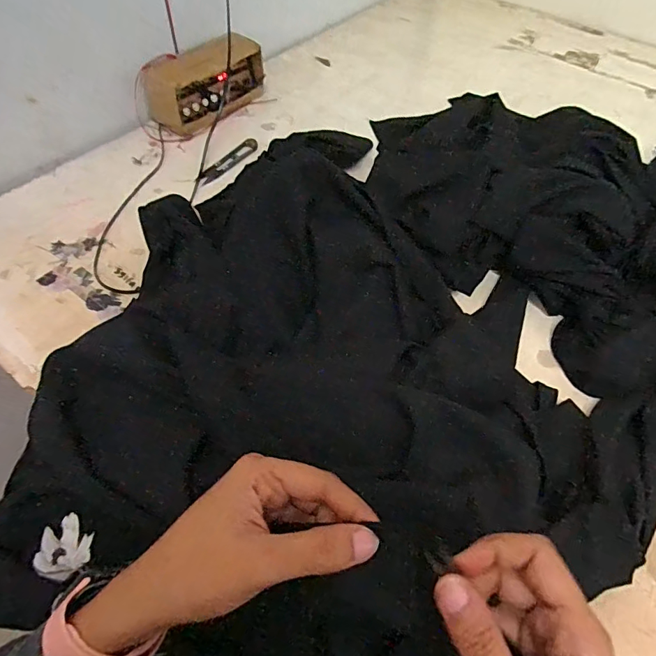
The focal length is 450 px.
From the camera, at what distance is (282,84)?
0.761 m

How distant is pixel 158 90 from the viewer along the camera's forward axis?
0.651 meters

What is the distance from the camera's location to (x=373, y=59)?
846 mm

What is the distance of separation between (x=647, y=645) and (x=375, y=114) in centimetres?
71.9

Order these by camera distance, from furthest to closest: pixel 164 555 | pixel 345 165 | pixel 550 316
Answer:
pixel 345 165, pixel 550 316, pixel 164 555

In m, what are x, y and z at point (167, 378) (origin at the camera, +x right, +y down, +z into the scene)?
(-0.129, 0.040, 0.368)

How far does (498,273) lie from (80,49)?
59.4 centimetres

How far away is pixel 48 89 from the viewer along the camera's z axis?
0.564 meters

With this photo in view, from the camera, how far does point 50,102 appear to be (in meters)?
0.576

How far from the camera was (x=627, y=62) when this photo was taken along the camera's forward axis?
0.840 meters

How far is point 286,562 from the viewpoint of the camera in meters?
0.222

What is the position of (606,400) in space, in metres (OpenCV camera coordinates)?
(0.269, 0.069, 0.435)

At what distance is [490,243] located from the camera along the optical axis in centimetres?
50.6

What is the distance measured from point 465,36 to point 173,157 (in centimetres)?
67.9

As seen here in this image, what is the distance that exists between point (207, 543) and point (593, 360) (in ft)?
1.351

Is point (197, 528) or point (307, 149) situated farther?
point (307, 149)

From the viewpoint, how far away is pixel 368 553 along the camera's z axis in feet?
0.745

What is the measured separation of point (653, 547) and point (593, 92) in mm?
746

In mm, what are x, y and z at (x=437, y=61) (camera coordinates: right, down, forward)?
(212, -515, 855)

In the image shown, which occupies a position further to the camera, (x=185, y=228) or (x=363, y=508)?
(x=185, y=228)

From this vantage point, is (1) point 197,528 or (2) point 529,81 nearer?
(1) point 197,528

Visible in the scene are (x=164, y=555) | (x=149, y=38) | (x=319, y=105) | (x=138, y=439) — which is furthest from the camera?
(x=319, y=105)

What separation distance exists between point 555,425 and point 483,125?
420 mm
